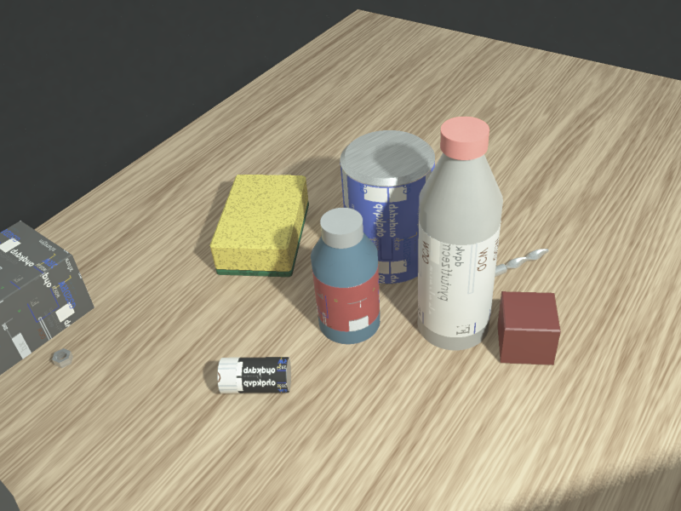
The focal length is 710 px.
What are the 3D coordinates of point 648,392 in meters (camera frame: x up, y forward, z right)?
(-0.097, 0.506, 0.218)

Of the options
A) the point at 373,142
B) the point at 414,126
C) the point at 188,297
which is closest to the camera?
the point at 373,142

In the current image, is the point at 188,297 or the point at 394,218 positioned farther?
the point at 188,297

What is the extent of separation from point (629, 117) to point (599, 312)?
0.30 meters

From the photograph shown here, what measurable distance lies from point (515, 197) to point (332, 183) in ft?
0.59

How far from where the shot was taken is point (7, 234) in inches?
23.14

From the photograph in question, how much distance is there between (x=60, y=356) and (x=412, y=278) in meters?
0.29

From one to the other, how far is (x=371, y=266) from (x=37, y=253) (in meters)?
0.27

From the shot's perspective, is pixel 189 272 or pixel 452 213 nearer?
pixel 452 213

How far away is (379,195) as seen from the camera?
1.761 feet

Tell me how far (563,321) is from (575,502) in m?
0.15

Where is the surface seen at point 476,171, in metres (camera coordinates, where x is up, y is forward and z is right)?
(0.053, 0.452, 0.086)

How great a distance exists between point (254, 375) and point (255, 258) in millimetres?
127

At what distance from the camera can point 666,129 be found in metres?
0.75

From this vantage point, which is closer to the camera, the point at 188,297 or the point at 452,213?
the point at 452,213

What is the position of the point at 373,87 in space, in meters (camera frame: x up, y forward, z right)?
(0.201, 0.854, 0.039)

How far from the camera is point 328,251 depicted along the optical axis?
50.9cm

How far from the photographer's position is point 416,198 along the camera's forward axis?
54.5 centimetres

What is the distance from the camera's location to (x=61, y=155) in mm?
2059

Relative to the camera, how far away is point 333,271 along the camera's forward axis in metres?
0.51

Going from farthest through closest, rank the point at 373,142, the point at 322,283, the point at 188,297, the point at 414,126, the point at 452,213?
1. the point at 414,126
2. the point at 188,297
3. the point at 373,142
4. the point at 322,283
5. the point at 452,213

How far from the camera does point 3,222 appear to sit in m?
1.84

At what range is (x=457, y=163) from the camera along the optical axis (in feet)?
1.48
